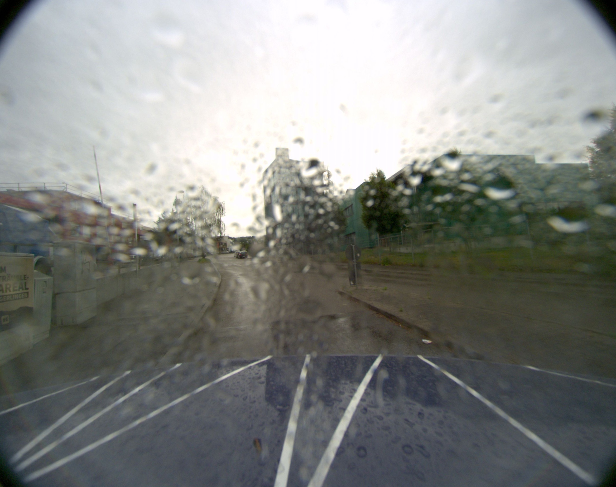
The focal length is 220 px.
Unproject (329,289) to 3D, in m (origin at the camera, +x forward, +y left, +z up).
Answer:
(8.17, -0.77, -1.64)

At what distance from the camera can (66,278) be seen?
401 cm

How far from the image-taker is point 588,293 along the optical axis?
645cm

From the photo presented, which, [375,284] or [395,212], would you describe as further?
[395,212]

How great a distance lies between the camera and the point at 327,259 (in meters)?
22.4

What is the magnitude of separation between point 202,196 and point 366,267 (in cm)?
3655

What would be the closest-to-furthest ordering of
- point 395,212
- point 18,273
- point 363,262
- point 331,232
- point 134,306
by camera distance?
1. point 18,273
2. point 134,306
3. point 363,262
4. point 395,212
5. point 331,232

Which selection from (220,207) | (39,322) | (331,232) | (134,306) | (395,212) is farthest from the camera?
(220,207)

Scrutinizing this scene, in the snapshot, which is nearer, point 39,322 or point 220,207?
point 39,322

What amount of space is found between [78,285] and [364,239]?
26117 mm

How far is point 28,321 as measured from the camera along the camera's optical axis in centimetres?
320

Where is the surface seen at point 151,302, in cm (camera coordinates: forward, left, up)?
(666, 486, -173)

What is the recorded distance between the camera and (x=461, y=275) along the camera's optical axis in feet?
36.2

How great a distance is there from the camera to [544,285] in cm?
740

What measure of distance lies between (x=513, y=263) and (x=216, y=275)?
1705 centimetres

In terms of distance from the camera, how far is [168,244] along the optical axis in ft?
107

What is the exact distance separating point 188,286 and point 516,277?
13896 millimetres

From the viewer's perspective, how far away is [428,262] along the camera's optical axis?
39.8ft

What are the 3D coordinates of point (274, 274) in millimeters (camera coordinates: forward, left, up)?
(14246, 2281, -1865)

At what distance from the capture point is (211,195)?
41.1 meters

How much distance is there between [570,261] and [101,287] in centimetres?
1806

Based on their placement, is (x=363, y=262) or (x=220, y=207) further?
(x=220, y=207)

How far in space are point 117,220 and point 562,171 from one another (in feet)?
197
